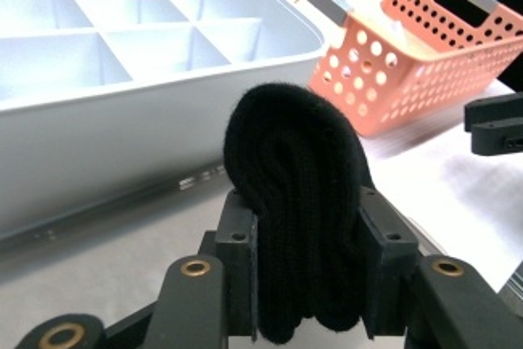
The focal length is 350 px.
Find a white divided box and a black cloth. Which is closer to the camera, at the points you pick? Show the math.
White divided box: pixel (23, 143), depth ~ 12.8 cm
Black cloth: pixel (295, 160), depth ~ 8.1 cm
Depths: 8.1 < 12.8
Closer to the camera: black cloth
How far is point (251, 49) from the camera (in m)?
0.28
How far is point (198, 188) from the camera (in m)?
0.21
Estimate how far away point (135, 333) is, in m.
0.07
